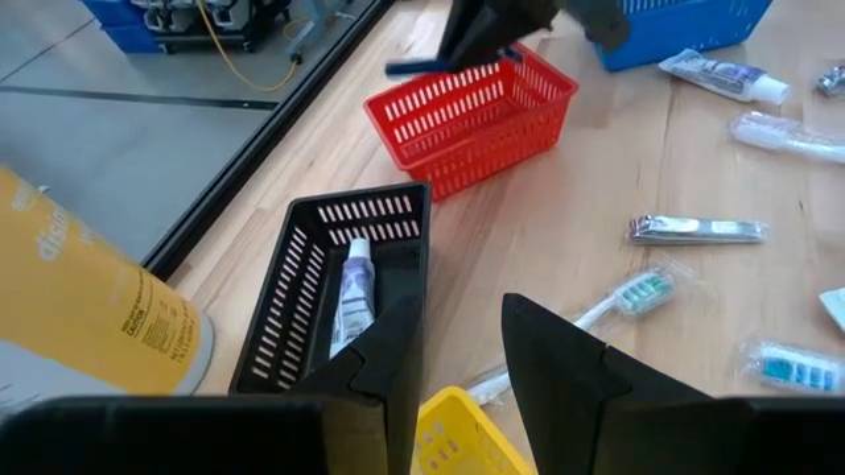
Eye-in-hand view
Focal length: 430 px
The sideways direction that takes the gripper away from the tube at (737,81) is left.
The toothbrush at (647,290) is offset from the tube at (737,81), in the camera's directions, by 118mm left, 160mm down and 84mm back.
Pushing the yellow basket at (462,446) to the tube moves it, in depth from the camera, farther
